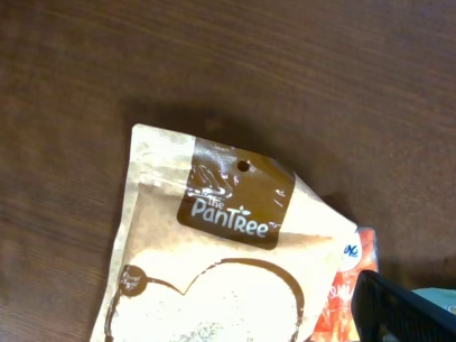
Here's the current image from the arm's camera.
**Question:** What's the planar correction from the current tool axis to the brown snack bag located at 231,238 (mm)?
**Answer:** Move 38 mm right and 81 mm down.

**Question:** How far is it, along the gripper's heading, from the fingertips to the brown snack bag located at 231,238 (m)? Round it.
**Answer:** Looks like 0.13 m.

